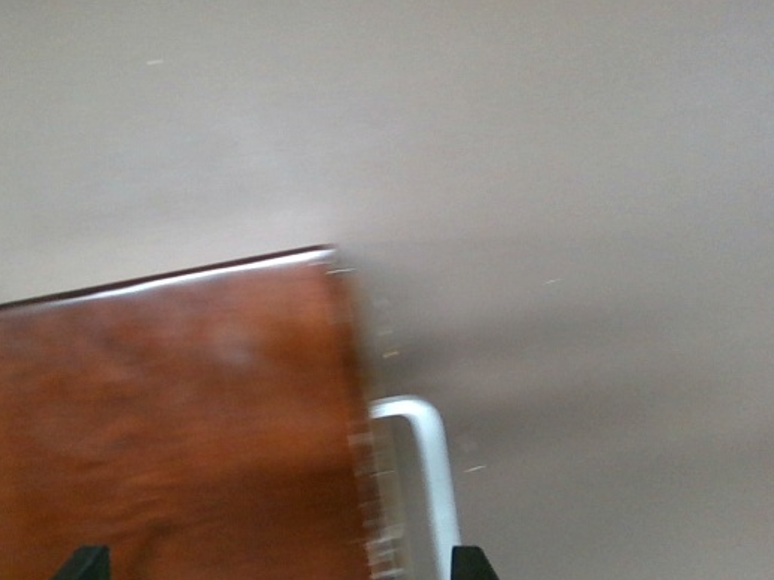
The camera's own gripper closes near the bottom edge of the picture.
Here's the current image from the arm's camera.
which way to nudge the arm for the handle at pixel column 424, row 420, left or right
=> Right
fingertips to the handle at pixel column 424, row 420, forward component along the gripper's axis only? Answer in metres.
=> Roughly 0.171 m
